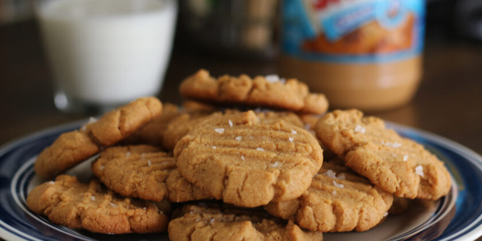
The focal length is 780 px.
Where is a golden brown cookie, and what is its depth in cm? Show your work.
Pixel: (253, 92)
Edges: (181, 84), (327, 101)
Size in pixels = sqrt((327 - 181)**2 + (101 - 84)**2) = 147 px
Real size ~ 6.4 cm
Distance from the camera = focal length * real size / size in pixels = 780 * 6.4 / 147 = 34.0 cm
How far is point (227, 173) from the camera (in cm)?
28.0
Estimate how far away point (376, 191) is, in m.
0.30
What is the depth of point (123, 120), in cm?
32.0
